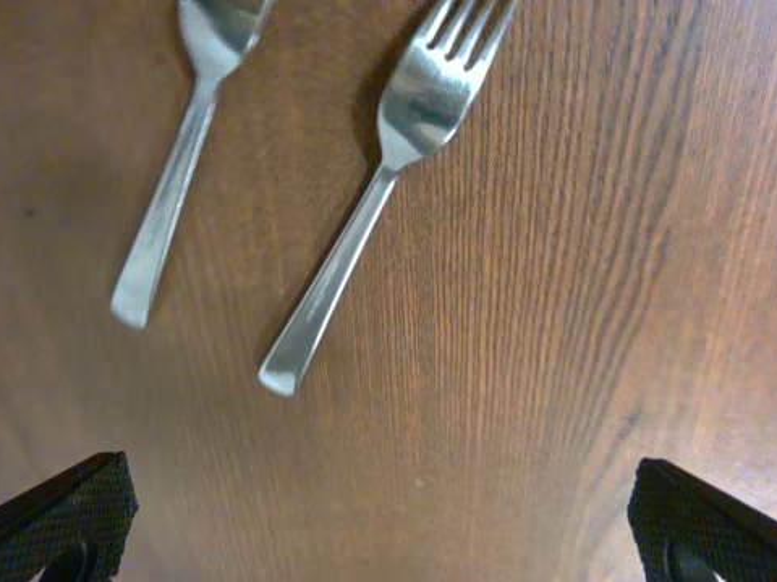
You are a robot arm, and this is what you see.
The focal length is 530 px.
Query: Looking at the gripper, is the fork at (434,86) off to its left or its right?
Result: right
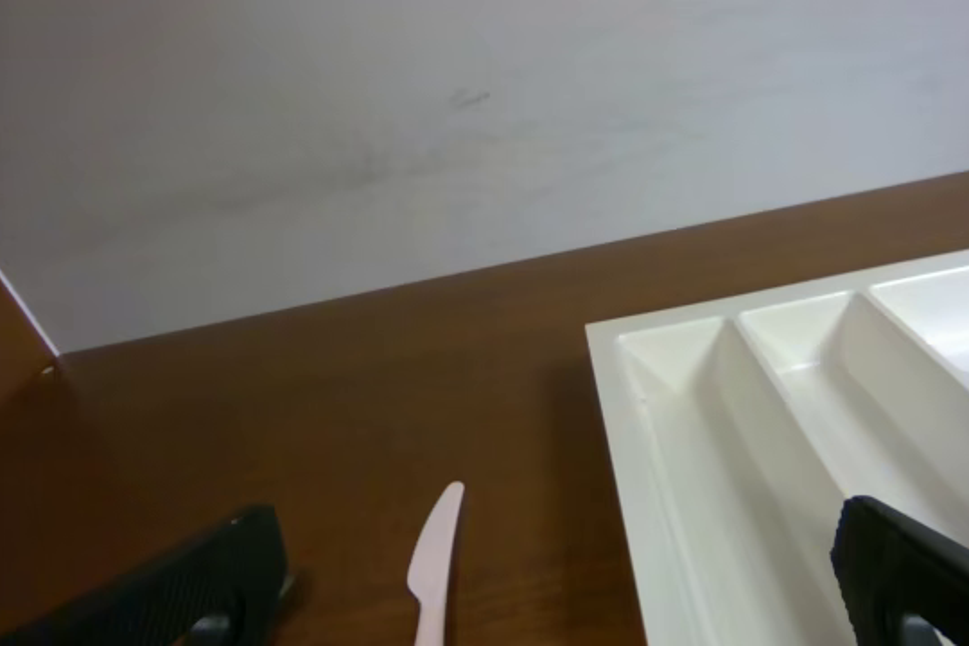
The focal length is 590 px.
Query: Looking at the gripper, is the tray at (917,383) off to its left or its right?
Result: right
